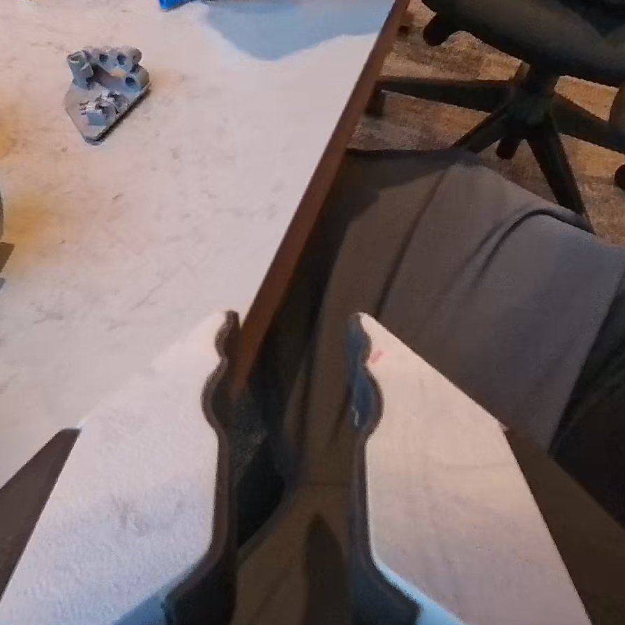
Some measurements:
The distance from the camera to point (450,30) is 105.0 cm.
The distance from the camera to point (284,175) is 20.3 cm.
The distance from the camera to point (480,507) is 7.8 cm.
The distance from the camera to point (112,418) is 9.4 cm.
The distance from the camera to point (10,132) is 20.1 cm.
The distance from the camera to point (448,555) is 7.0 cm.
